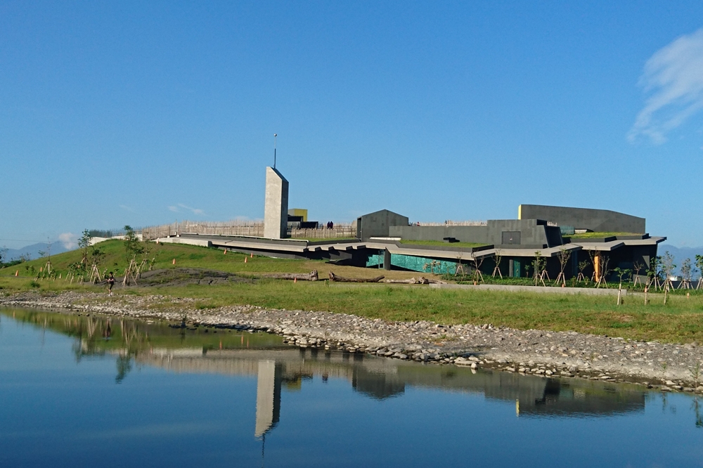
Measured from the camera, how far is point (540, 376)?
63.6 feet

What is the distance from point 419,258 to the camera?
60.2 m

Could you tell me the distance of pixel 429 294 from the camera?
1471 inches

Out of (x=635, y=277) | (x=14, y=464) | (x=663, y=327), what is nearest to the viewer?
(x=14, y=464)

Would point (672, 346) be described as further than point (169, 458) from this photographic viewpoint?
Yes

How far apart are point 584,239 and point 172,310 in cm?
4253

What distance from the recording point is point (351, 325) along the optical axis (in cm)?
2894

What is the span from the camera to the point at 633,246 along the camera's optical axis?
204 feet

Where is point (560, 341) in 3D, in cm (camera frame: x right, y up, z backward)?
(820, -421, -2366)

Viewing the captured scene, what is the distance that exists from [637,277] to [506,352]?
4177cm

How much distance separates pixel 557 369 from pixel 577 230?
57.5 m

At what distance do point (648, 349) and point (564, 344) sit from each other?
9.49ft

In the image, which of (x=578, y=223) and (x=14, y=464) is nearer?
(x=14, y=464)

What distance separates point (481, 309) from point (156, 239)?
58.7m

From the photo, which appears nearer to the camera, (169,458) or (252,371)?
(169,458)

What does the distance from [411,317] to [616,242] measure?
121 ft

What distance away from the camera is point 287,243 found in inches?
2638

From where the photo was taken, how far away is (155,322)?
3391 centimetres

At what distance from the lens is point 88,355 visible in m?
24.2

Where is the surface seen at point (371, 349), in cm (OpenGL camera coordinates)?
(80, -459, -2395)

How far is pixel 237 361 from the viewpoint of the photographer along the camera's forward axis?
22.4 metres

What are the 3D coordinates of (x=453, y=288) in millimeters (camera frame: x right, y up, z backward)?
(6990, -3749, -41500)

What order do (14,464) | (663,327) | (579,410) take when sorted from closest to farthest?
(14,464) → (579,410) → (663,327)
